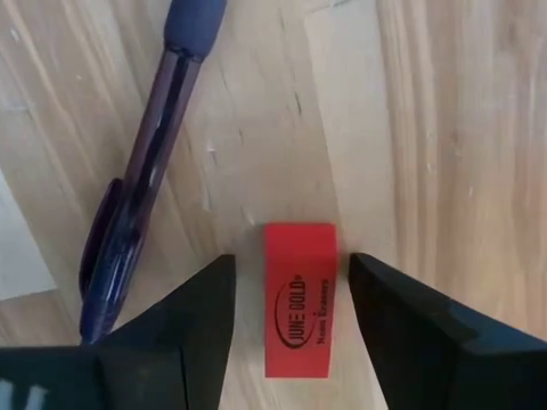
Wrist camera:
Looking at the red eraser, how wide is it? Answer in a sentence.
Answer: The span of the red eraser from edge to edge is 1.8 cm.
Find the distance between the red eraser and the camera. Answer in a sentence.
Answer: Looking through the camera, the red eraser is about 9.9 cm away.
